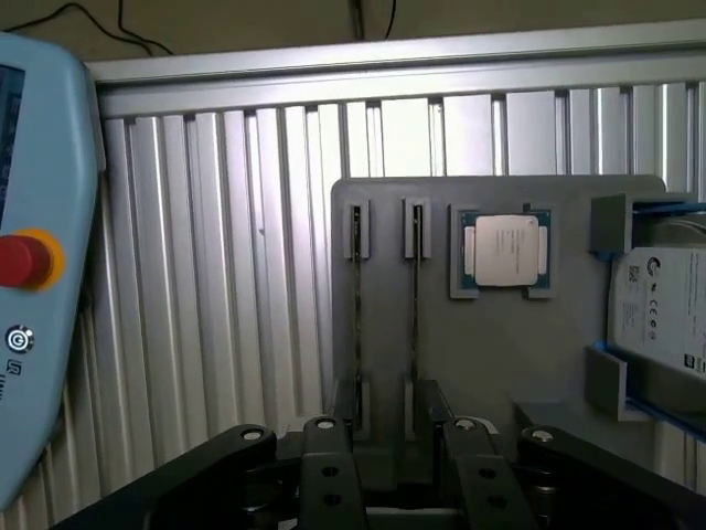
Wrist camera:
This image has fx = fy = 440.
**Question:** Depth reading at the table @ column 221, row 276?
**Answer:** 29 cm.

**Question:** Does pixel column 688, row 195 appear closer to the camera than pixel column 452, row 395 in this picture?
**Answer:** Yes.

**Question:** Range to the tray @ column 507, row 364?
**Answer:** 28 cm.

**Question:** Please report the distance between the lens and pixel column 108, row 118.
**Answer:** 29 cm.

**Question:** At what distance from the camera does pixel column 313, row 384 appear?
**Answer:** 29 cm.

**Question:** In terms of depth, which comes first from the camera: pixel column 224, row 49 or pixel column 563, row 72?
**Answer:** Pixel column 563, row 72.

